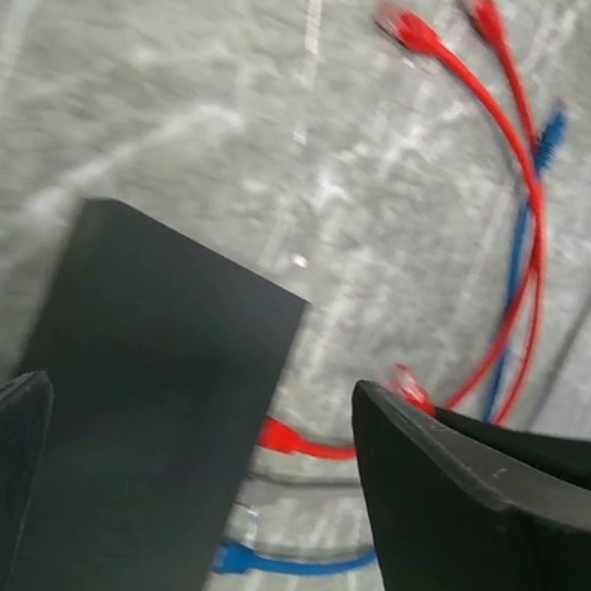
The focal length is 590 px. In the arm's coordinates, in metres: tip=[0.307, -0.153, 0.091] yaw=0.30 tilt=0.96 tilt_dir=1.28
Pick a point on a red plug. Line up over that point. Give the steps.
Red plug: pixel (401, 24)
Spot straight below the gripper: (104, 356)
Offset right in the picture ~ 0.171 m
Offset up in the picture ~ 0.145 m
Picture right, in the arm's axes = (cos(yaw), sin(yaw)) = (cos(0.30), sin(0.30)) = (0.955, 0.296)
Picture up, in the arm's axes = (-sin(yaw), cos(yaw)) = (-0.296, 0.955)
Move = offset right * picture right + offset up * picture up = 0.171 * (0.955, 0.296) + 0.145 * (-0.296, 0.955) = (0.120, 0.189) m
New position = tip + move = (0.307, -0.153) + (0.120, 0.189) = (0.427, 0.036) m
Length of the move = sqrt(0.120**2 + 0.189**2) = 0.224 m
Already lined up (within 0.02 m)? 0.224 >= 0.02, so no
